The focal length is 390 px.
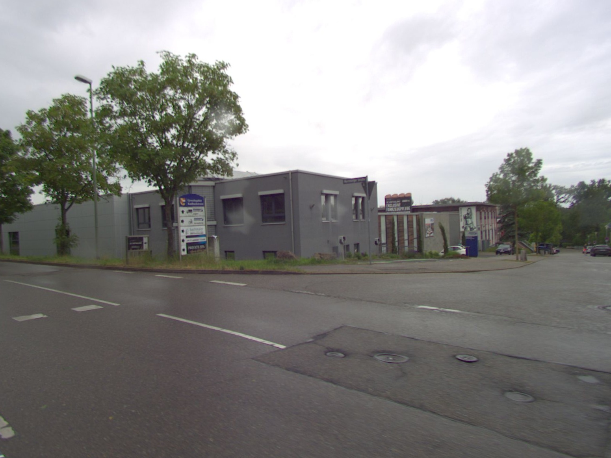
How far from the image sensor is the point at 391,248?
37.7m

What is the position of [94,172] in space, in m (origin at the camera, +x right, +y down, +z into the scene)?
(-10.26, -2.67, 18.41)

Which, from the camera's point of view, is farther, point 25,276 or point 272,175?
point 272,175

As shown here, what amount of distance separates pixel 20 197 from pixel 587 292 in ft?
103

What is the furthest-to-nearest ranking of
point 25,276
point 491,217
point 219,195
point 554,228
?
1. point 491,217
2. point 554,228
3. point 219,195
4. point 25,276

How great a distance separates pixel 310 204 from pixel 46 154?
1623 centimetres

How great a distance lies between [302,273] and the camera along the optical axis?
1315 centimetres

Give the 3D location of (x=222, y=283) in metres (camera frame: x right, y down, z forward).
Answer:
(-2.31, 1.48, 10.76)

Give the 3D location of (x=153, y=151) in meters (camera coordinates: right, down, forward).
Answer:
(-5.59, -2.74, 14.02)

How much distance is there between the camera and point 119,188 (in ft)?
72.8

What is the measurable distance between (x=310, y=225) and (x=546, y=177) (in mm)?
16772

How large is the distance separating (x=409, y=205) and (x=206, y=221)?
60182 millimetres

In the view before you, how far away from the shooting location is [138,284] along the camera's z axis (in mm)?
10817

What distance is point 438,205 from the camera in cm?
7018

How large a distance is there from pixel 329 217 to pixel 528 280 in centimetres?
1694

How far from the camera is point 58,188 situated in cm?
2098

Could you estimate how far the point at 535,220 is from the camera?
52466 mm

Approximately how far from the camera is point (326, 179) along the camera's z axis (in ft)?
89.5

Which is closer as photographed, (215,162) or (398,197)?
(215,162)

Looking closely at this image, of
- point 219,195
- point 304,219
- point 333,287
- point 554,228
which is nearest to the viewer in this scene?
point 333,287

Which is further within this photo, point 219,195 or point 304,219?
point 219,195

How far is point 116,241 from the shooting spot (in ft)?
107

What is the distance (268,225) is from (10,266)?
1442cm
